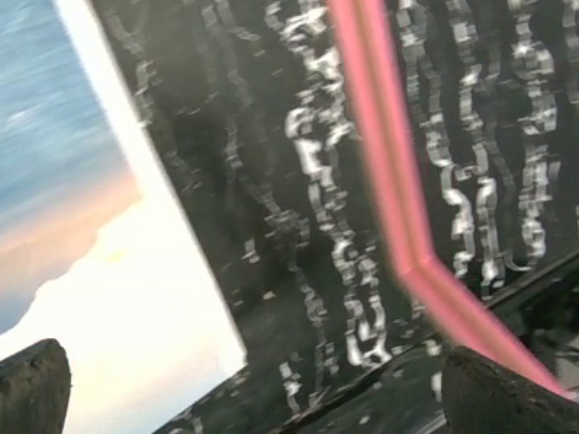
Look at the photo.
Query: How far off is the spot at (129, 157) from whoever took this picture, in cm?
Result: About 37.4 centimetres from the camera.
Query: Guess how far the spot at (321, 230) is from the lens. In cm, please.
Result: It's about 46.8 centimetres away.
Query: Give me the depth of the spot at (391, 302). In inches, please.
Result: It's about 20.2 inches away.
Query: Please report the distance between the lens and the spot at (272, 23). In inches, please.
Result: 17.3 inches, roughly.
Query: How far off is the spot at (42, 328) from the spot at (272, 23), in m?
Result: About 0.250 metres.
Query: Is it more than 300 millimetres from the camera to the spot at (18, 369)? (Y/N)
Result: N.
